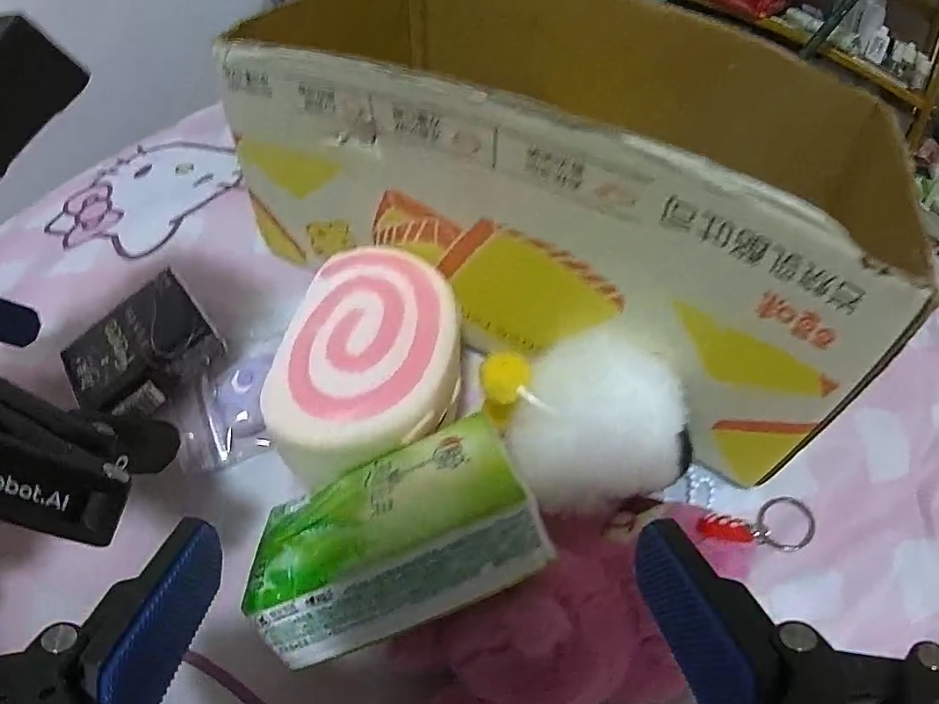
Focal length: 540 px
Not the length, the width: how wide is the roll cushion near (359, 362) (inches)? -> 3in.
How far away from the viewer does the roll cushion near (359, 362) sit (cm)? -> 16cm.
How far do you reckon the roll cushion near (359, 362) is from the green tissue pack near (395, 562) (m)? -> 0.06m.
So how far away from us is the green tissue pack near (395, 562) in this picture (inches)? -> 5in.
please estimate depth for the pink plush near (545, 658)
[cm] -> 12cm.
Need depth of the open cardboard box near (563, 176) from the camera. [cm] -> 13cm.
